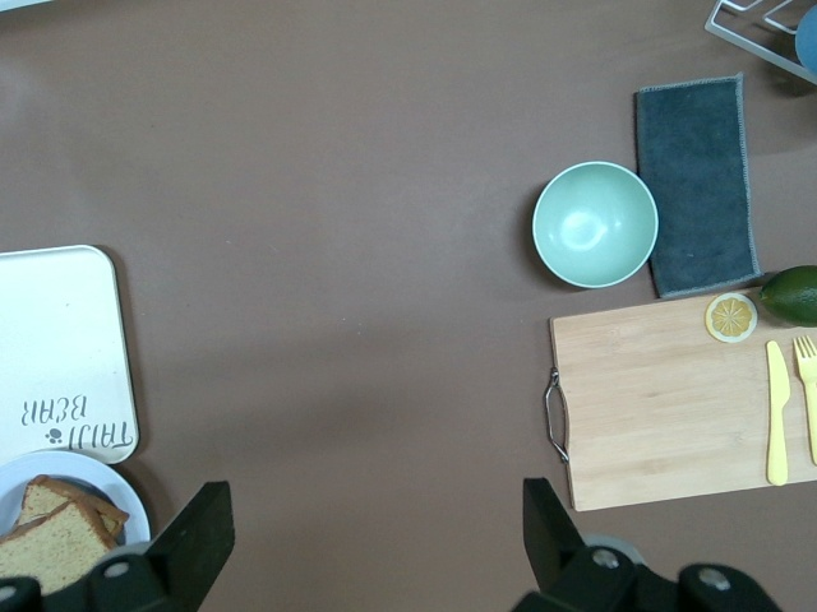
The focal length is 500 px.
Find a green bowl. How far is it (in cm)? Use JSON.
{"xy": [596, 213], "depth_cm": 56.4}
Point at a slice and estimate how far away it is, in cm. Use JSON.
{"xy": [55, 548], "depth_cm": 54.3}
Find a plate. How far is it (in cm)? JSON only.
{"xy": [58, 464], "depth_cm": 57.9}
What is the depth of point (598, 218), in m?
0.565
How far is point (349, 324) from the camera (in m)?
0.589
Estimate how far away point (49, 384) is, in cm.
59.9
